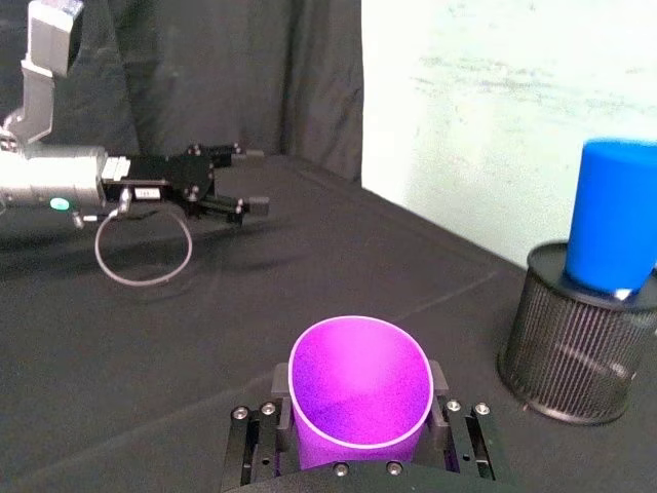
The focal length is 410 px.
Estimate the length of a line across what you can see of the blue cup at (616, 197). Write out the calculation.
Real size ≈ 9.7 cm
Edge pixels: (608, 292), (622, 139)
Size in pixels = √((622 − 608)² + (292 − 139)²) = 154 px
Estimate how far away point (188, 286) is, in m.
0.42
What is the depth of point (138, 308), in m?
0.39
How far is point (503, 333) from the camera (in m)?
0.36
